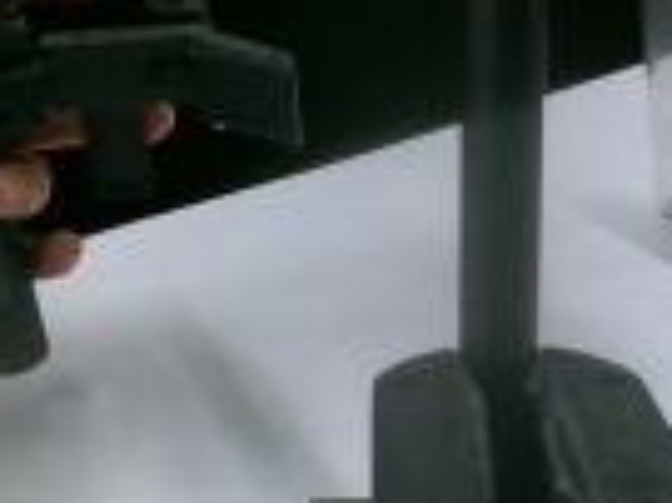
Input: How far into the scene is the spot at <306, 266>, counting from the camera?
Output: About 43.5 cm from the camera.
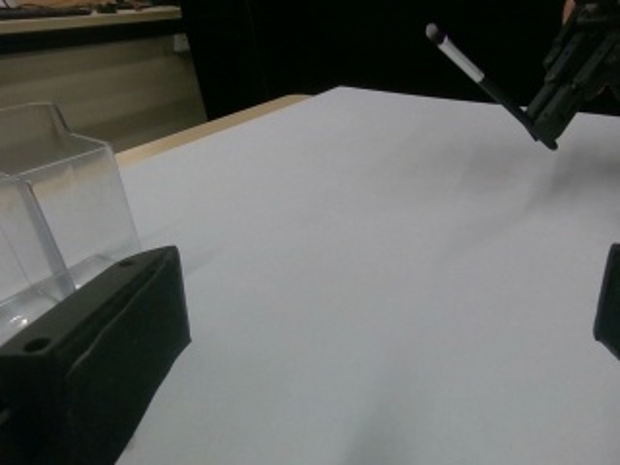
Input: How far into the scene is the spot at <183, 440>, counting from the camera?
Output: About 17.5 cm from the camera.
